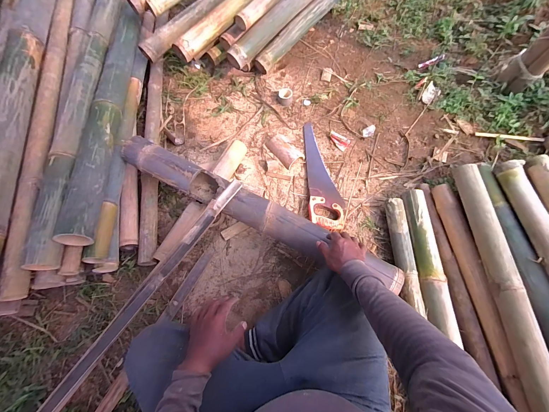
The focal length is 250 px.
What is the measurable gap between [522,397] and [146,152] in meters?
1.183

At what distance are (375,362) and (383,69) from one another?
3.895 feet

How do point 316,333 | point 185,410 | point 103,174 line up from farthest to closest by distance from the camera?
point 103,174
point 316,333
point 185,410

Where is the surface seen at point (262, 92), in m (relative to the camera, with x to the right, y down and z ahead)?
(-0.055, -0.508, 1.114)

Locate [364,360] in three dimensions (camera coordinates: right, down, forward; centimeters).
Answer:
(18.6, 32.0, 51.4)

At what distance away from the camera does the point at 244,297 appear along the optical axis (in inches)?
30.12

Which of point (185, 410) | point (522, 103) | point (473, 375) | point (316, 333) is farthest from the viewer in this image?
point (522, 103)

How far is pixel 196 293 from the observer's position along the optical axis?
2.504 ft

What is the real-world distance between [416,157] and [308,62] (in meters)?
0.677

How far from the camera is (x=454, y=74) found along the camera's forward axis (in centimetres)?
109.4

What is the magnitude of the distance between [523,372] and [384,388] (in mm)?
374

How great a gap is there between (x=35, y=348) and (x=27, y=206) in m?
0.397

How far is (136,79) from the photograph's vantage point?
3.238 ft

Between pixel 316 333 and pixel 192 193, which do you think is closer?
pixel 316 333

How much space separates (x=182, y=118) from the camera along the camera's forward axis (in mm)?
1071

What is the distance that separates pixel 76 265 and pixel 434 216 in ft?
3.441

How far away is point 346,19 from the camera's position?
51.12 inches

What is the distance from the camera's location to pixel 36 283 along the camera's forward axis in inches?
23.68

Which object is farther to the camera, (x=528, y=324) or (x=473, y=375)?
(x=528, y=324)

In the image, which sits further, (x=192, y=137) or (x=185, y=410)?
(x=192, y=137)

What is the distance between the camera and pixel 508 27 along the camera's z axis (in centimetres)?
108.3

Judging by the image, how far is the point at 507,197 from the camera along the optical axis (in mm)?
724

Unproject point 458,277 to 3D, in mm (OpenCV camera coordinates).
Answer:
(542, 209, 732)
